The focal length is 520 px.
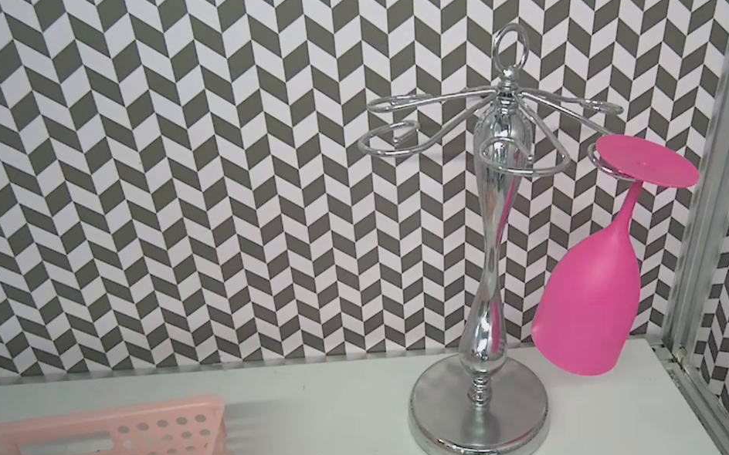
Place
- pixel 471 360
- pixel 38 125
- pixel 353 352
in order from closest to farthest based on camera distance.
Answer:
pixel 471 360 → pixel 38 125 → pixel 353 352

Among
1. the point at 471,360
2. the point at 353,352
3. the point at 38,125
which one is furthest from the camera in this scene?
the point at 353,352

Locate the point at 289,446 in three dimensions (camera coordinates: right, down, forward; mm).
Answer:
(-71, 203, 510)

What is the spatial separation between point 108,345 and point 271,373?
18.7cm

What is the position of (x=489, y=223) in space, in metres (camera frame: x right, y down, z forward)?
(0.107, -0.002, 0.421)

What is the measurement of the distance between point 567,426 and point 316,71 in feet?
1.356

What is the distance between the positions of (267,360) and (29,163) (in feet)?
0.973

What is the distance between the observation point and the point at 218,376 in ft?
1.967

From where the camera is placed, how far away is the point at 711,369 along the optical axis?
58.6 centimetres

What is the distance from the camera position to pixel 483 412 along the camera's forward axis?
49.7cm

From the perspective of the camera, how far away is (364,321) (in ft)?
2.013

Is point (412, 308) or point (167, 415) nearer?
point (167, 415)

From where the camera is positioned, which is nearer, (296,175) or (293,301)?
(296,175)

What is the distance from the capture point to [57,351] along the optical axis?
64.0cm

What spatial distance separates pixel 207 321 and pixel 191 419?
0.596 feet

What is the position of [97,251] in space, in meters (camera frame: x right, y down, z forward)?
(-0.271, 0.028, 0.593)

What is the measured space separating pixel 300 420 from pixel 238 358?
0.134 meters

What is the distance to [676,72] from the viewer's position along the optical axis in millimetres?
498

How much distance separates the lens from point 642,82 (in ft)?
1.650

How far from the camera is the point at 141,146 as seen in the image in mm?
550

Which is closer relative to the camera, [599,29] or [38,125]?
[599,29]

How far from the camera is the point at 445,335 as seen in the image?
616mm

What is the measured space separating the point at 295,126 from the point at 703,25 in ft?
1.345
